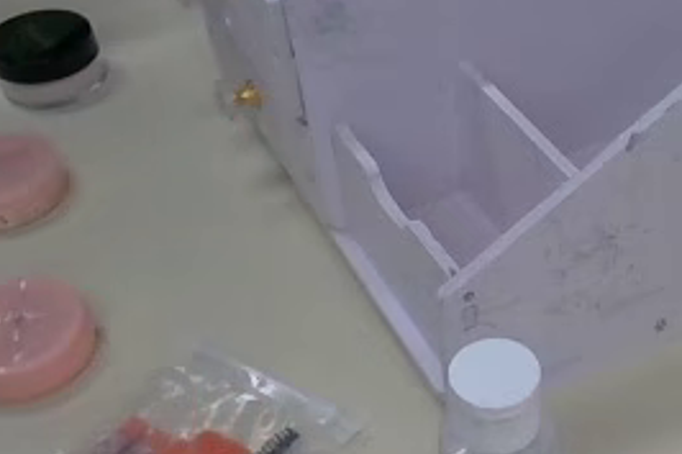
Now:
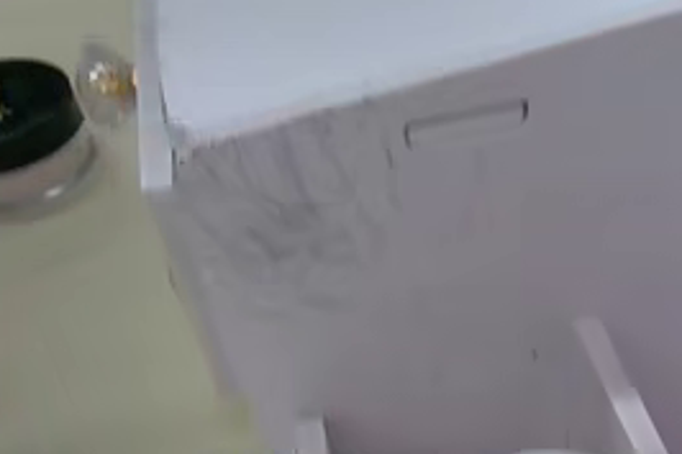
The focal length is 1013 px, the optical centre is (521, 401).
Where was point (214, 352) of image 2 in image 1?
[293, 89]
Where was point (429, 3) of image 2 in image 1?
out of view
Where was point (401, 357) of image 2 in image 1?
[380, 87]
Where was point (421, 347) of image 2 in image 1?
[389, 81]
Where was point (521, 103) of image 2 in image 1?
out of view
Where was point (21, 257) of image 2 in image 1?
[85, 129]
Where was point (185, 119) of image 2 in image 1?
out of view
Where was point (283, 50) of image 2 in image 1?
out of view
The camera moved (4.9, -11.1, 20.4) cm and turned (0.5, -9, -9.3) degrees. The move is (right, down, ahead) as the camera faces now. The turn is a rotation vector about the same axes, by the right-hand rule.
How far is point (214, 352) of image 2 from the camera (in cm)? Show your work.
Same point in image 1: (293, 89)
Lens distortion: small
With the camera's turn undone = (293, 89) rotated by (-0.5, 9, 9.3) degrees = (507, 85)
Disparity in x = 507 − 214 = 293 px
Pixels from centre = 507 − 521 = -14 px
Depth = (focal length × move right − pixels from centre × move ahead) / disparity = (1013 × 4.9 − (-14) × 20.4) / 293 = (4963.7 − (-285.6)) / 293 = 5249.3 / 293 = 17.9 cm
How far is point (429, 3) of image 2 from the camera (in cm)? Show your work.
Same point in image 1: out of view, so can't triangulate
Depth ≈ 17.3 cm
